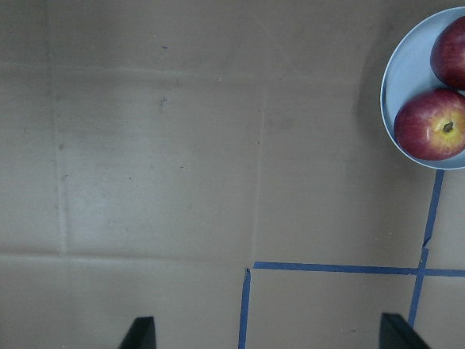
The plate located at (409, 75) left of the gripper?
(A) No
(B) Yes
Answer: (A) No
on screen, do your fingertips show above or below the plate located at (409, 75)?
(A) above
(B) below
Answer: (B) below
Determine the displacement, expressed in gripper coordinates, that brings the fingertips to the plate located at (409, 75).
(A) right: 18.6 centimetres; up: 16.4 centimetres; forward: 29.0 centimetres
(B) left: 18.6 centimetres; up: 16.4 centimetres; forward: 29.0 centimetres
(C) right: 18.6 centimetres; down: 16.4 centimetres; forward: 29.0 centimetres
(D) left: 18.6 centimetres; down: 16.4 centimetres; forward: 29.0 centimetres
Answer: (A) right: 18.6 centimetres; up: 16.4 centimetres; forward: 29.0 centimetres
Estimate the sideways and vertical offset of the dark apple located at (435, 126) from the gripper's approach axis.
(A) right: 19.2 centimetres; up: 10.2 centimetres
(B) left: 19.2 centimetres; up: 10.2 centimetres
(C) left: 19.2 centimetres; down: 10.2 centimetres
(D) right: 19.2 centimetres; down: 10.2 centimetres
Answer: (A) right: 19.2 centimetres; up: 10.2 centimetres
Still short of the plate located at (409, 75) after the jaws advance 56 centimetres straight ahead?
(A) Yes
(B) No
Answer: (B) No
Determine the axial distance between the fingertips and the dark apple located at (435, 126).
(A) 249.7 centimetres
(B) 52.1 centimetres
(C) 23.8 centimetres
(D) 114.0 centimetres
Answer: (C) 23.8 centimetres
